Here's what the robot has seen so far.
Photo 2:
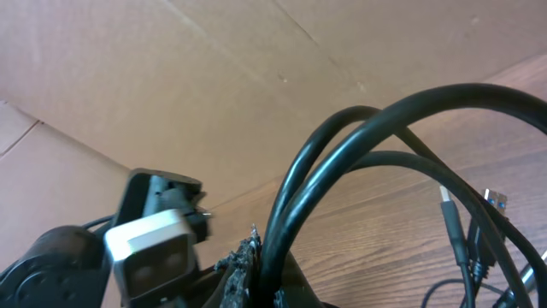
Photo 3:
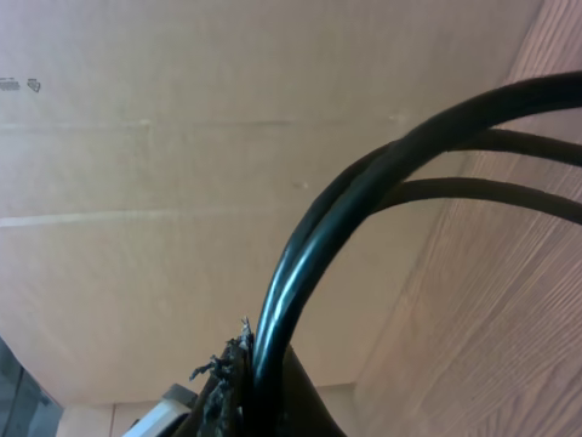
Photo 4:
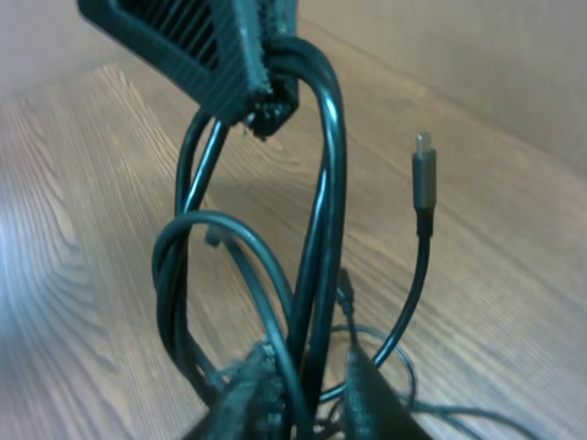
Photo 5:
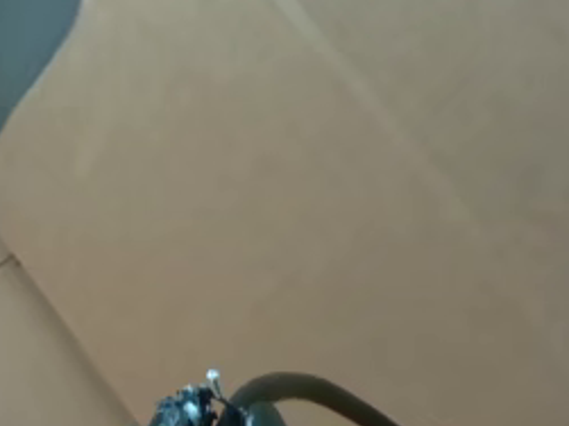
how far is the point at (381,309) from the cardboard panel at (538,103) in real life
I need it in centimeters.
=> 24.3 centimetres.
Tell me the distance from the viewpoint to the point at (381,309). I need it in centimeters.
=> 63.1 centimetres.
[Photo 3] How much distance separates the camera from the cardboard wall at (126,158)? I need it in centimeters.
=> 45.5 centimetres.
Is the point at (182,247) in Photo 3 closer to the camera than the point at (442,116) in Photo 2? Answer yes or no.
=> No.
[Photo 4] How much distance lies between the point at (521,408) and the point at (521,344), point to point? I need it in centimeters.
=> 5.5 centimetres.
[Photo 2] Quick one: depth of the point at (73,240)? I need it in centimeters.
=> 24.4 centimetres.
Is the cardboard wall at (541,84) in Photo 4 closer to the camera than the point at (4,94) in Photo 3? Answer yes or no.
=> No.
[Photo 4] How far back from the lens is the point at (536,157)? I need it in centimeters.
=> 47.8 centimetres.
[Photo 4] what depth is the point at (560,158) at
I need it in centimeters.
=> 46.7 centimetres.
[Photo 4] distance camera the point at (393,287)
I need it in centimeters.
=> 38.5 centimetres.
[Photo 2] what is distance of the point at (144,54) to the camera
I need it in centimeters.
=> 56.7 centimetres.
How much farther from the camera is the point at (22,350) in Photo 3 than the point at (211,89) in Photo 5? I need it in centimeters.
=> 11.4 centimetres.
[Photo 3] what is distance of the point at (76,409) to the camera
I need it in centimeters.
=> 106.6 centimetres.
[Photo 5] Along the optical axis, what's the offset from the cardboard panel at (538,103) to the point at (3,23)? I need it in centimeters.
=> 352.0 centimetres.
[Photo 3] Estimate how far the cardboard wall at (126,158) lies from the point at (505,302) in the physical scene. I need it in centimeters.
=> 49.0 centimetres.
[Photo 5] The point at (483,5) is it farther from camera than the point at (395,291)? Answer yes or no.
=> No.
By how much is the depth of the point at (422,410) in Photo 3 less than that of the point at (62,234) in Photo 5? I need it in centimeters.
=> 21.6 centimetres.
